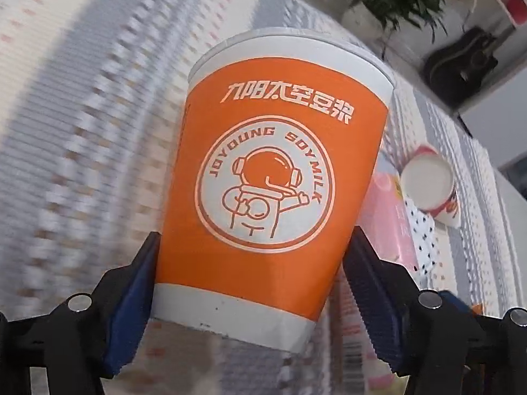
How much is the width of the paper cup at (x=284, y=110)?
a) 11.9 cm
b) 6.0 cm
b)
